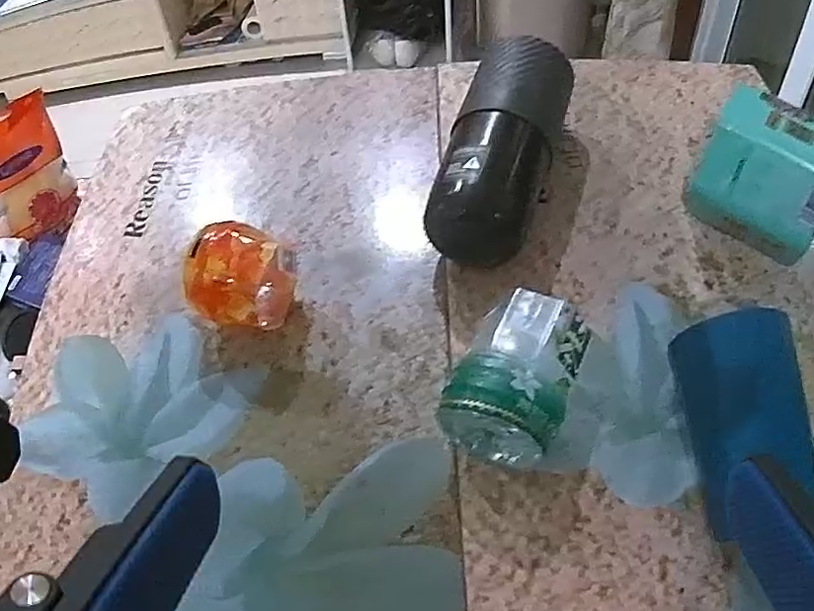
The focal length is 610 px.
the black cylinder at (506, 130) depth (from camera): 38.0 centimetres
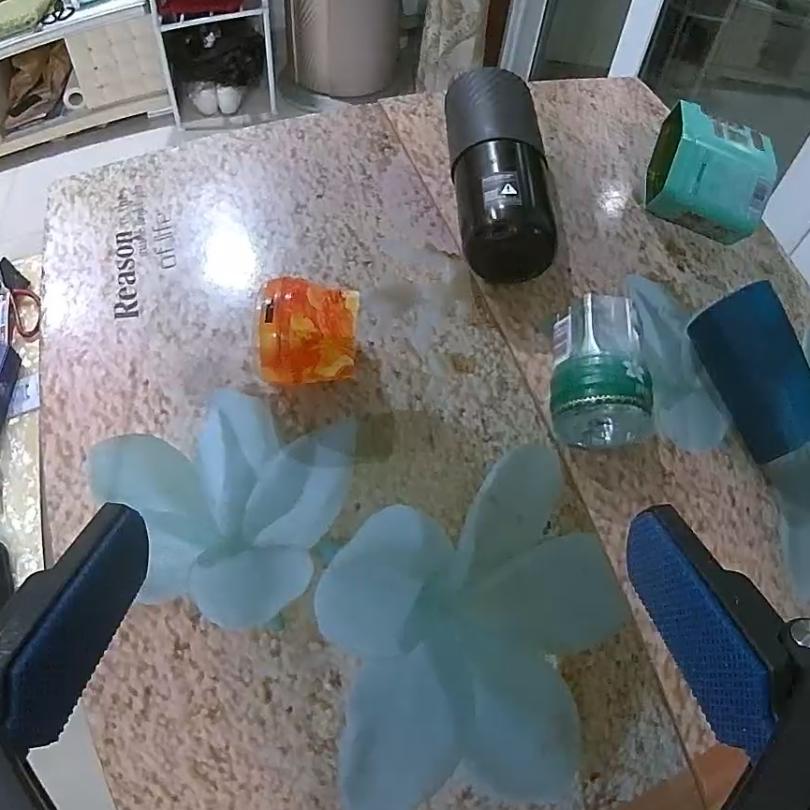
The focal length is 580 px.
the orange cup at (306, 326) depth (from camera): 31.4 centimetres
